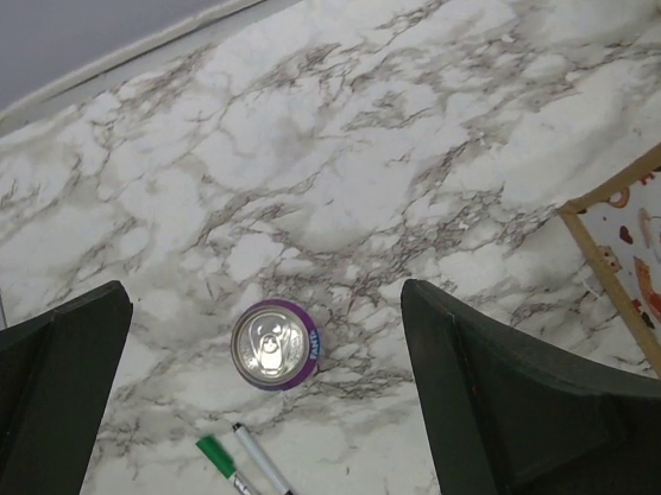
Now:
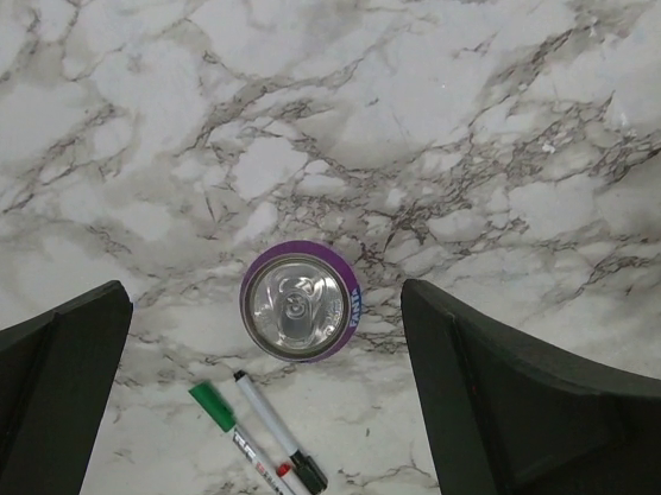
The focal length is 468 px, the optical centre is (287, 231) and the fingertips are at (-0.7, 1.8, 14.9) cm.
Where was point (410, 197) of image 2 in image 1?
[364, 271]
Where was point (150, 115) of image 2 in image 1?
[163, 223]
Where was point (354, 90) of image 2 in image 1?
[315, 195]
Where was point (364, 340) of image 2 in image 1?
[338, 388]
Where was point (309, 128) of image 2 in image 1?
[283, 225]
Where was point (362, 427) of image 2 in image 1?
[342, 467]
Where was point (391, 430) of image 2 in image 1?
[367, 467]
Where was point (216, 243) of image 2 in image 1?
[216, 318]
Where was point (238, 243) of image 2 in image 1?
[233, 317]
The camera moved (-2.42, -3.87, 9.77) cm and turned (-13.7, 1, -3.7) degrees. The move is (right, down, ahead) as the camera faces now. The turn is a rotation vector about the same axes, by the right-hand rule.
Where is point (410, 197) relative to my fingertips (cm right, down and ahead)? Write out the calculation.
In image 1: (364, 271)
Lens distortion: small
With the camera's turn undone = (364, 271) rotated by (13.7, -1, 3.7) degrees = (357, 163)
Shift in x = 357 - 410 = -53 px
Pixels from centre = 357 - 287 = 70 px
Depth = (focal length * move right - pixels from centre * move ahead) / shift = (468 * (-2.42) - 70 * 9.77) / (-53) = (-1132.56 - 683.9) / (-53) = -1816.46 / (-53) = 34.3 cm
Right of the camera = (x - centre x) * depth / focal length = (410 - 287) * 34.3 / 468 = 9.0 cm
Down from the camera = (y - centre y) * depth / focal length = (197 - 231) * 34.3 / 468 = -2.5 cm
Offset = (right, down, depth) - fingertips = (9.0, -2.5, 34.3) - (-0.7, 1.8, 14.9) = (9.7, -4.3, 19.4) cm
Between the fingers? no
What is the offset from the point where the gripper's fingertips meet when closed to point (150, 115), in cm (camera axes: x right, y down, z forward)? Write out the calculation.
In image 1: (163, 223)
Lens distortion: small, but the parallax is too slight for a reliable depth
Estimated depth ≈ 36.4 cm
Right of the camera = (x - centre x) * depth / focal length = (150 - 287) * 36.4 / 468 = -10.7 cm
Down from the camera = (y - centre y) * depth / focal length = (115 - 231) * 36.4 / 468 = -9.0 cm
Offset = (right, down, depth) - fingertips = (-10.7, -9.0, 36.4) - (-0.7, 1.8, 14.9) = (-10.0, -10.8, 21.5) cm
Between the fingers? no
